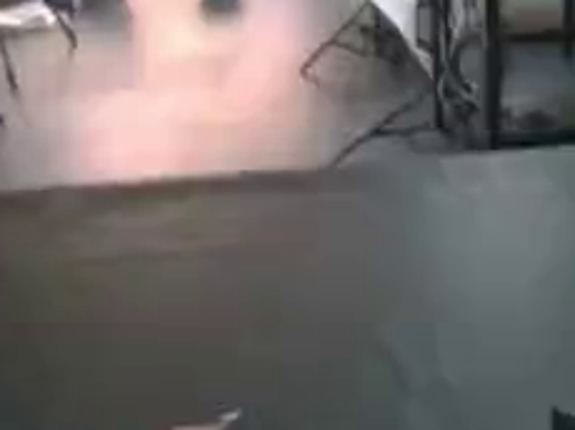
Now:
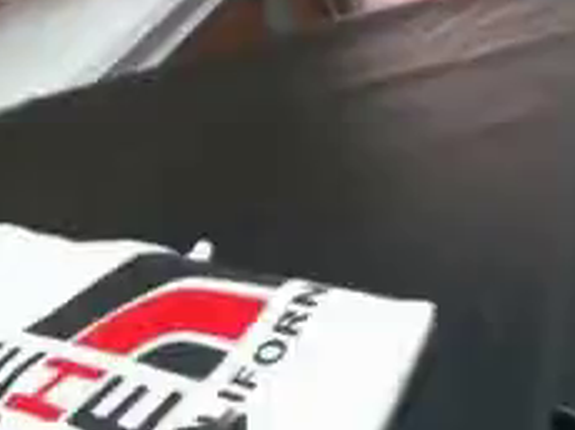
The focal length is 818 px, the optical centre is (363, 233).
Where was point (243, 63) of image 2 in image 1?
out of view
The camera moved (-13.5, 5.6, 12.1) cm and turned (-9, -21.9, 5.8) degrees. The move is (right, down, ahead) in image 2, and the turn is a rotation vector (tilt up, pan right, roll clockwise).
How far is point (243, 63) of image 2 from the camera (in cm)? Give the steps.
Same point in image 1: out of view, so can't triangulate
Depth by eye ≈ 61.4 cm
